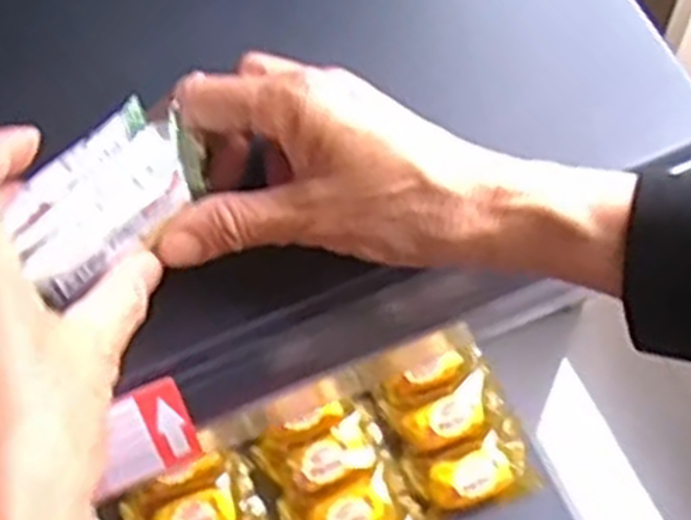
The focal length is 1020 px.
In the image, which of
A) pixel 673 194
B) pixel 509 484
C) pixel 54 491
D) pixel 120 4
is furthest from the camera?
pixel 509 484

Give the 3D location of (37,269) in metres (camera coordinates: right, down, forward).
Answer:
(-0.104, 0.003, 0.347)

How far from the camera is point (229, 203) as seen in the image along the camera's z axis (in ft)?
1.259

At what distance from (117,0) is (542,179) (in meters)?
0.270

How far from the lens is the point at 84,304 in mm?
347

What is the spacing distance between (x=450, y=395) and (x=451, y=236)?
604mm

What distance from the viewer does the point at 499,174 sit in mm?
393

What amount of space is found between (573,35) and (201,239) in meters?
0.232

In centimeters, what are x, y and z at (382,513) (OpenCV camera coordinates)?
(3.4, 22.9, 91.7)

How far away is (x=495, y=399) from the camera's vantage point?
0.959 meters

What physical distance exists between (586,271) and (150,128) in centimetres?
16.6

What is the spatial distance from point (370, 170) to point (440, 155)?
0.047 metres

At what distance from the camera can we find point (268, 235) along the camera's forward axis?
1.252 ft

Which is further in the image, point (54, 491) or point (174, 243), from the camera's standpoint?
point (174, 243)

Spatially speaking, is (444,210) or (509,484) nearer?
(444,210)

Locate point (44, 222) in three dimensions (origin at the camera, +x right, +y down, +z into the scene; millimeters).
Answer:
(-103, -13, 349)

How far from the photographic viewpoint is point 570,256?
1.175 ft

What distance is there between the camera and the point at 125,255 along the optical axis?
0.372m

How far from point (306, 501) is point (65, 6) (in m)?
0.537

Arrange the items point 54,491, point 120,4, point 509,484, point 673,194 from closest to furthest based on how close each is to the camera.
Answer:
1. point 54,491
2. point 673,194
3. point 120,4
4. point 509,484

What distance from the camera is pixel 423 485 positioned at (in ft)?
3.035

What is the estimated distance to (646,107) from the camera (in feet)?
1.562
